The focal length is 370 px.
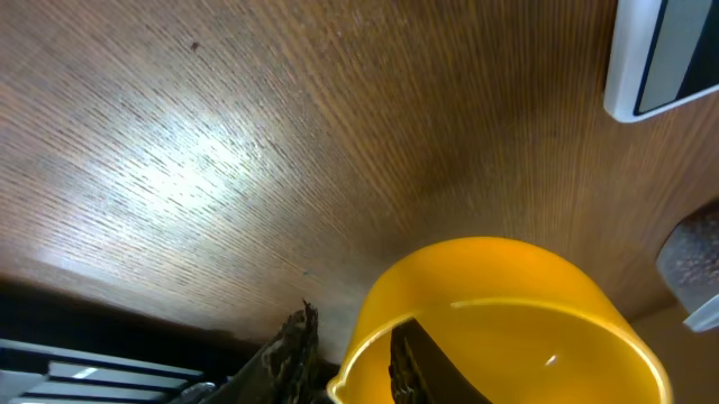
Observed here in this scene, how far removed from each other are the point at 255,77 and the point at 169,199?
0.201 ft

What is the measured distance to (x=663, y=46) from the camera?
0.431 ft

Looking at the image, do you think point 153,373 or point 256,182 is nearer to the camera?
point 256,182

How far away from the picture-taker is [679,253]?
0.338 meters

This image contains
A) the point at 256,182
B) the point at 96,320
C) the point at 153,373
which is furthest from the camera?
the point at 153,373

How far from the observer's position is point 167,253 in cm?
16.2

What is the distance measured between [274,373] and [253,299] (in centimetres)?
16.0

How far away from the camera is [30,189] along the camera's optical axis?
0.119 meters

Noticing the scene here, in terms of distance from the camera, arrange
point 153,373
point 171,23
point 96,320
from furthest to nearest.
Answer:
point 153,373
point 96,320
point 171,23

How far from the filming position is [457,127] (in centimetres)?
15.6

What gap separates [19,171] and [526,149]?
203 millimetres

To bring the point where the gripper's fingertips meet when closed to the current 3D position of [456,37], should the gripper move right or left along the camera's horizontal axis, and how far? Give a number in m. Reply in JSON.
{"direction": "right", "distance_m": 0.034}

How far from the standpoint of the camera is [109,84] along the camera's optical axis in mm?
102

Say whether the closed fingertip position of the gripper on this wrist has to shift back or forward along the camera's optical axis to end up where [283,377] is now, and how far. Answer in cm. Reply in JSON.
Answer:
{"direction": "back", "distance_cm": 3.4}

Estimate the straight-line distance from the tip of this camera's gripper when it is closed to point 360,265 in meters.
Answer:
0.124

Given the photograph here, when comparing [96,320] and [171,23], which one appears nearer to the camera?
[171,23]

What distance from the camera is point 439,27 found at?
0.118 meters

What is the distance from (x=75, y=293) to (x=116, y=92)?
11.2 centimetres

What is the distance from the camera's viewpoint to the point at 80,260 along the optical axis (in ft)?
0.493

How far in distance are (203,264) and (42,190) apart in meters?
0.071

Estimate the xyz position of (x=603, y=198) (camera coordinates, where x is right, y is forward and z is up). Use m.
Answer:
(0.167, 0.247, 0.003)

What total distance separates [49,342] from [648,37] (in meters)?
0.269

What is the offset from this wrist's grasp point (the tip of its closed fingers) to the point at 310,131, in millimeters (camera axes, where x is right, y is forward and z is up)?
(-17, 40, 60)

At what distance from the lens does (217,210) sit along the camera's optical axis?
15.1cm

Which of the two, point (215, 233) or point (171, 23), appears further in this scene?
point (215, 233)

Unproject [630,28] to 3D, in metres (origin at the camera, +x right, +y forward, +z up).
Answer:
(0.093, 0.124, 0.060)

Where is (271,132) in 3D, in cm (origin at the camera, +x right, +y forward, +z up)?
(-3.2, 13.0, 2.5)
